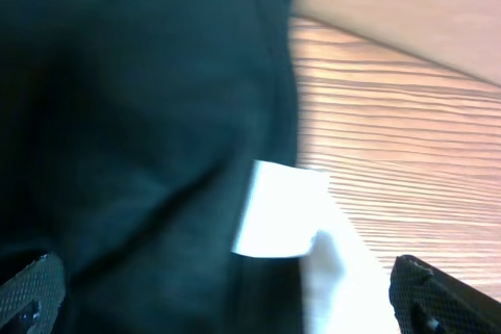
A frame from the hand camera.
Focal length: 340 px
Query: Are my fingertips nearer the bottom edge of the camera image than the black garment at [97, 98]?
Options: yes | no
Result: yes
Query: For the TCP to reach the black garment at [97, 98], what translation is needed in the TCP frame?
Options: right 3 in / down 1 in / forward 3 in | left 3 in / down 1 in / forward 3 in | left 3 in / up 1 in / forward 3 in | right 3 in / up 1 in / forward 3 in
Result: left 3 in / up 1 in / forward 3 in
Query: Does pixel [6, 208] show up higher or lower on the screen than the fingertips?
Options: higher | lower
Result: higher
